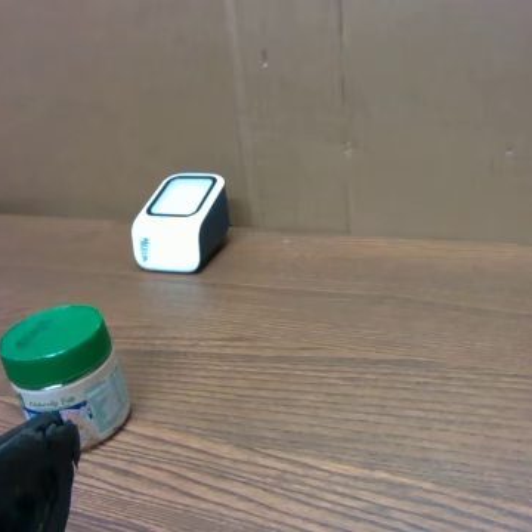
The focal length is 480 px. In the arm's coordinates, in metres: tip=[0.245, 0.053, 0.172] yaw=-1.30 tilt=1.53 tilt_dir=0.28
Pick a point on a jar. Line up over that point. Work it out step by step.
Jar: pixel (56, 356)
Where the gripper would land: below the image
Gap right in the image ≈ -0.174 m
Gap up in the image ≈ 0.169 m
Image right, in the arm's axes = (cos(yaw), sin(yaw)) = (cos(-1.30), sin(-1.30)) = (0.267, -0.964)
Image up, in the arm's axes = (-sin(yaw), cos(yaw)) = (0.964, 0.267)
Move = gap right × image right + gap up × image up = -0.174 × (0.267, -0.964) + 0.169 × (0.964, 0.267) = (0.116, 0.213) m
New position = tip + move = (0.245, 0.053) + (0.116, 0.213) = (0.361, 0.266) m
Length of the move = √(0.116² + 0.213²) = 0.243 m
Lined up to begin with (within 0.02 m)? 0.243 ≥ 0.02, so no
